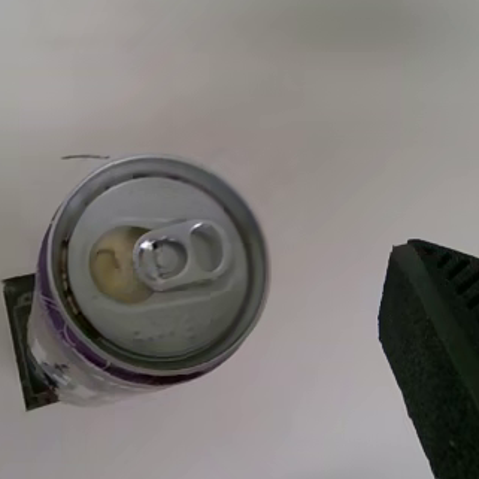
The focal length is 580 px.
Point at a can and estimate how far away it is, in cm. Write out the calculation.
Position in the image: (152, 275)
Endpoints: (112, 162), (170, 383)
Apparent size = √((170 - 112)² + (383 - 162)²) = 228 px
Actual size ≈ 5.5 cm
Depth = focal length · actual size / apparent size = 580 · 5.5 / 228 = 14.0 cm
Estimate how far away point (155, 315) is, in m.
0.135
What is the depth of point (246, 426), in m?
0.285
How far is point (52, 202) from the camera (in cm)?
29.2
